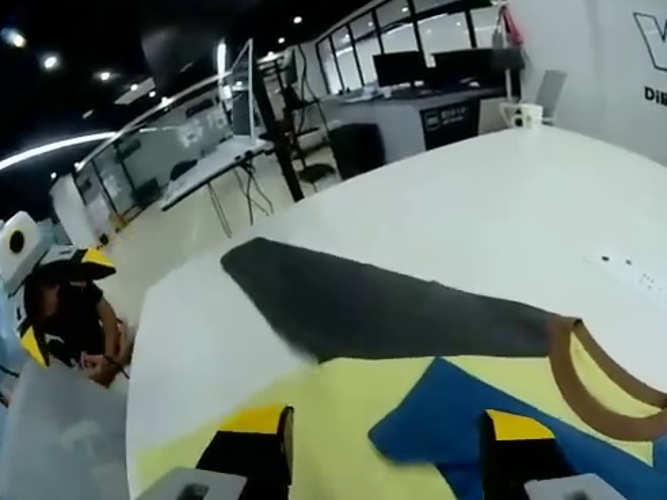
(1) What is the distance between the camera and the folded-in blue sleeve at pixel (472, 428), in meters?
Solution: 0.142 m
(2) For the log: distance between the folded-in blue sleeve at pixel (472, 428) and the brown collar at pixel (608, 382), in meters?
Solution: 0.114 m
(3) Assess if the surface at (368, 347) is at a larger distance from the camera than the surface at (518, 371).
Solution: yes
(4) Depth to the brown collar at pixel (608, 382), please. (in meters)
Solution: 0.117 m
(5) What depth does the camera see the surface at (369, 210) at, in meters?
Solution: 0.445 m
(6) Give me the depth of the surface at (439, 297). (in meters)
Solution: 0.250 m
(7) Tell me how far it is between the surface at (518, 371) and the surface at (439, 297). (in meters)
Solution: 0.104 m
(8) Tell me the distance from the camera to the surface at (431, 454). (in meters)
Solution: 0.138 m
